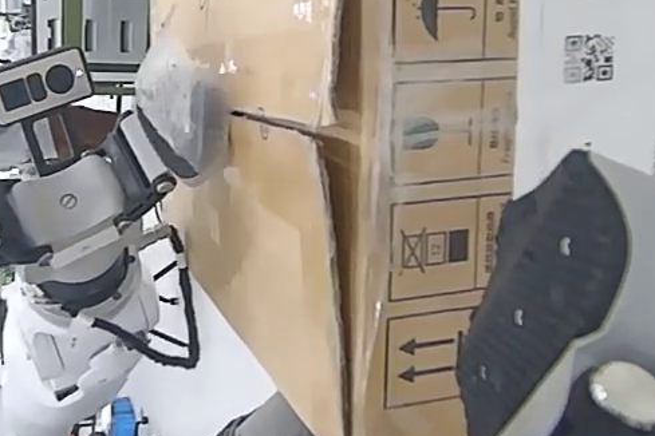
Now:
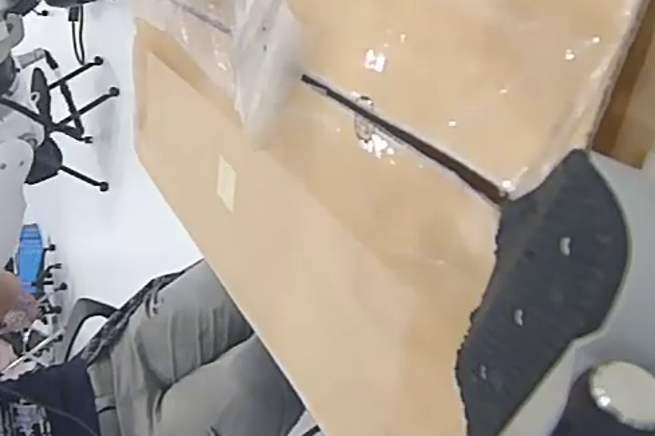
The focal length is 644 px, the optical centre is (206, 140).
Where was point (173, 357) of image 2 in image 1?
out of view
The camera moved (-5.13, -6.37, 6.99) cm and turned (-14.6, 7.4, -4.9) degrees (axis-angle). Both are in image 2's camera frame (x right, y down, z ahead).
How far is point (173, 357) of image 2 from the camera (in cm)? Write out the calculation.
In image 1: out of view, so can't triangulate
Depth ≈ 109.6 cm
